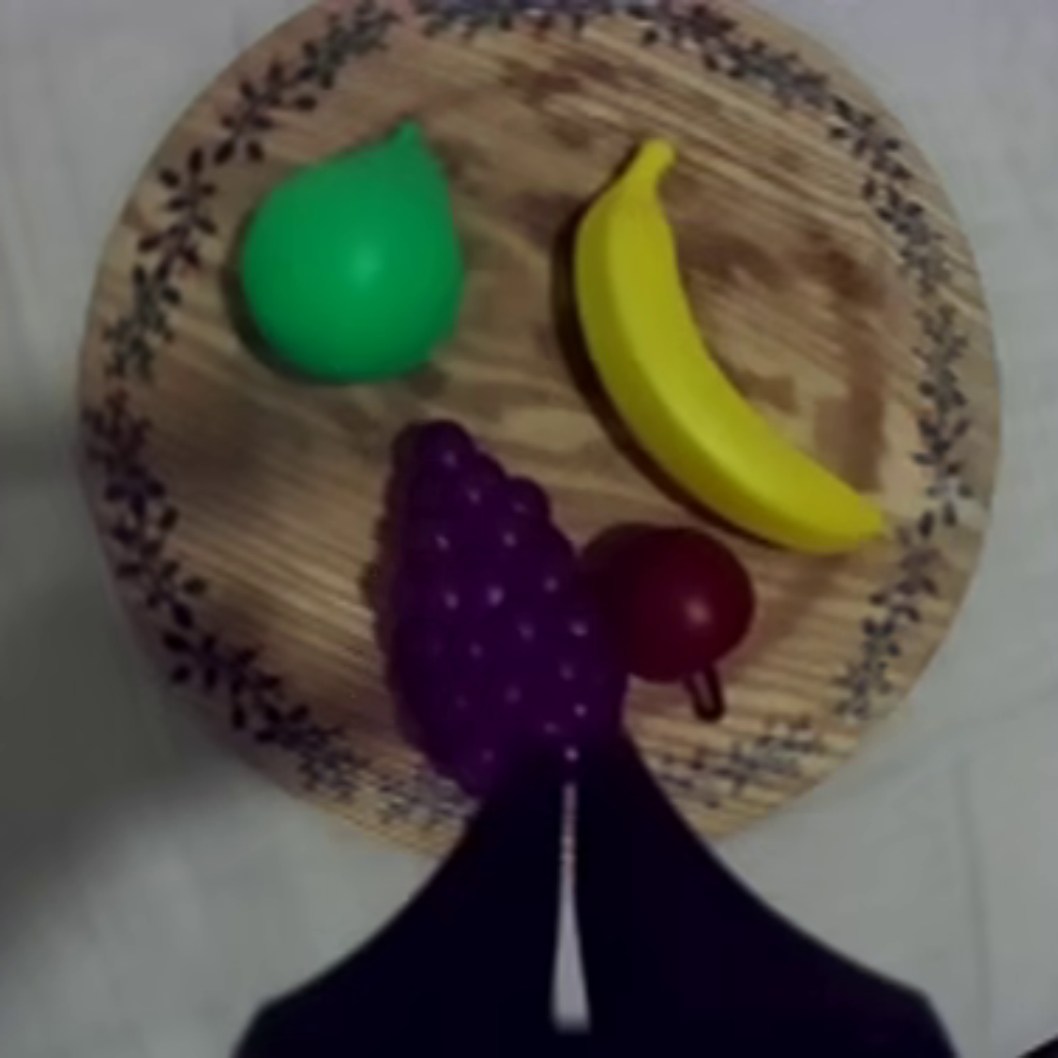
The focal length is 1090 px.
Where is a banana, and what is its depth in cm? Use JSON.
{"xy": [702, 367], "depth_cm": 33.9}
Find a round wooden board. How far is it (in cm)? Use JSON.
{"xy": [527, 116], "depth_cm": 36.1}
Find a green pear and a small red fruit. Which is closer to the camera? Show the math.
Green pear: pixel (347, 265), depth ≈ 29.6 cm
Small red fruit: pixel (673, 603), depth ≈ 33.3 cm
Compare the depths: 29.6 < 33.3
Closer: green pear
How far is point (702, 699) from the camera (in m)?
0.368
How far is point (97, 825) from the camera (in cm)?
34.7
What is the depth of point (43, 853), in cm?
34.4
